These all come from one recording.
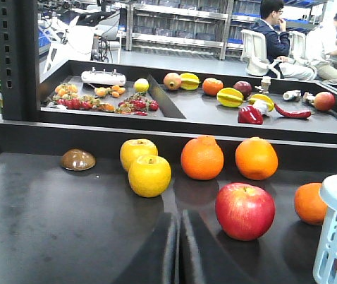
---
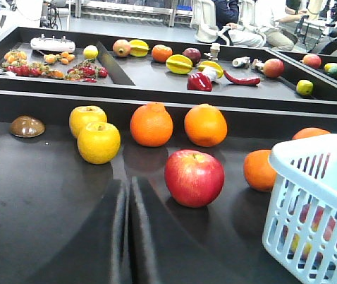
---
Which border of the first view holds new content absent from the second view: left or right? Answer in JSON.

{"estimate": "left"}

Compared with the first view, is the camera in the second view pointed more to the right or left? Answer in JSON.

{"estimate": "right"}

